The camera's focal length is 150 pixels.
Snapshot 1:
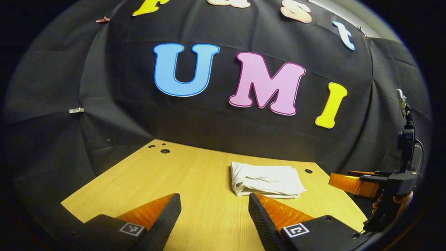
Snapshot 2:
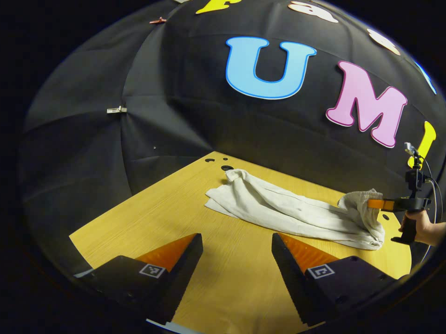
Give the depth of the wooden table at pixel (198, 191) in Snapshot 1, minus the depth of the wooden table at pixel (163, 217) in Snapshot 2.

0.149 metres

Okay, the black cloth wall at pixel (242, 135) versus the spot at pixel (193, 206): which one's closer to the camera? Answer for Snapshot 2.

the spot at pixel (193, 206)

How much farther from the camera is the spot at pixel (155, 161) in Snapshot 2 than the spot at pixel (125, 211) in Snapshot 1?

0.484 metres

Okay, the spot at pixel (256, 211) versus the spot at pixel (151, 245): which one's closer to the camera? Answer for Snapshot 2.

the spot at pixel (151, 245)

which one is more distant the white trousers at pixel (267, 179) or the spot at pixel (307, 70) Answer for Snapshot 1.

the spot at pixel (307, 70)

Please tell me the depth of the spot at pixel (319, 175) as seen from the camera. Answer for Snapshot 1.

~0.681 metres

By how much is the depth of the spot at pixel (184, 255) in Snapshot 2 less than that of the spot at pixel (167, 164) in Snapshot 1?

0.540 metres

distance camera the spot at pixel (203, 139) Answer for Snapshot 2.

~0.749 metres

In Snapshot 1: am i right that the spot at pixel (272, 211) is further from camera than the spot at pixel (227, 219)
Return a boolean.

false

